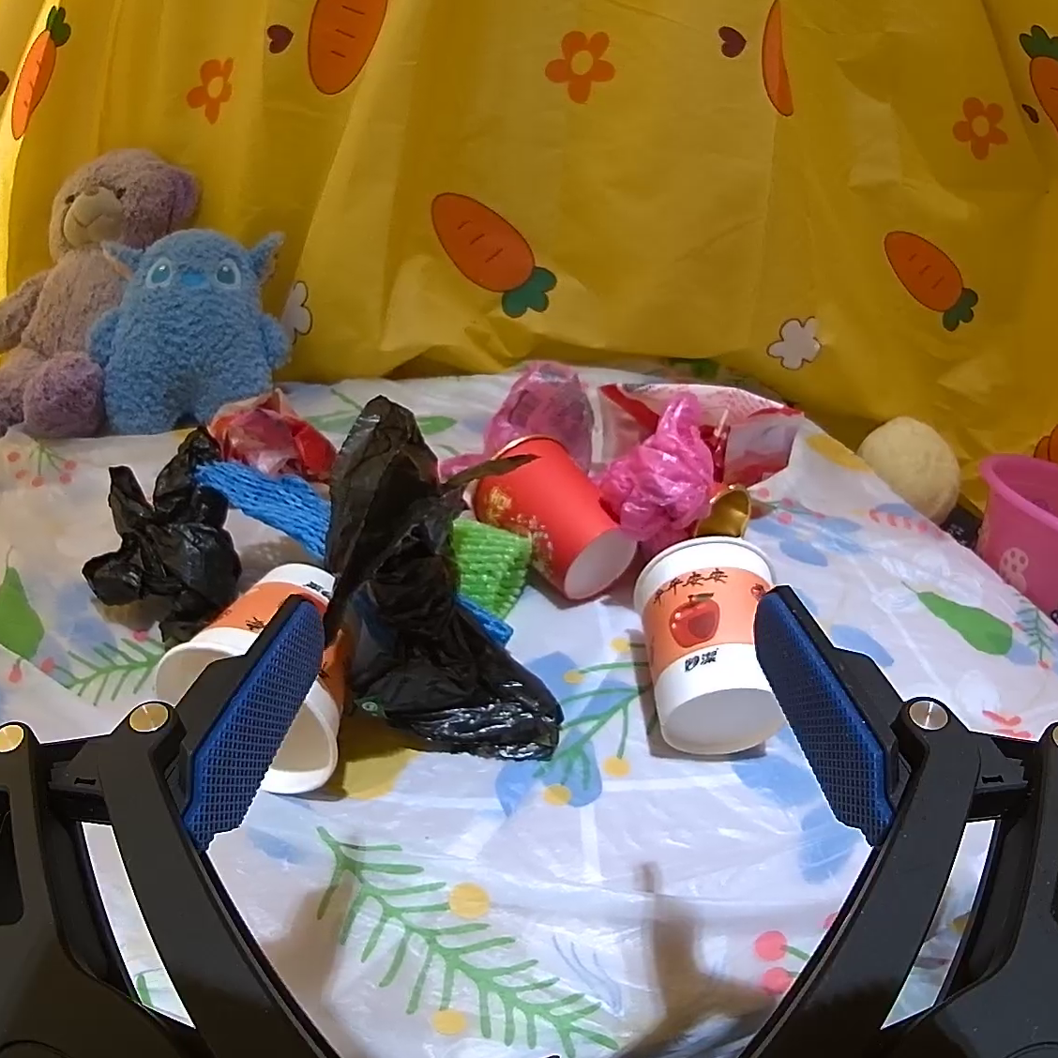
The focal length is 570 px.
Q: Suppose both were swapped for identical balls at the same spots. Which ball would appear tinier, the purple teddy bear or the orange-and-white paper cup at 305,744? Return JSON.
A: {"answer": "the purple teddy bear"}
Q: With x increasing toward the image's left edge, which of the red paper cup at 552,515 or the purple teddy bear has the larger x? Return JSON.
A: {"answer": "the purple teddy bear"}
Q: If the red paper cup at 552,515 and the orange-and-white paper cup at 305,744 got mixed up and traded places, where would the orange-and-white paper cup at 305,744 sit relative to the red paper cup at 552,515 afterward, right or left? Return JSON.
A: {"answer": "right"}
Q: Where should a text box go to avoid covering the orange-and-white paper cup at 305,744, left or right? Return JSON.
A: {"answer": "right"}
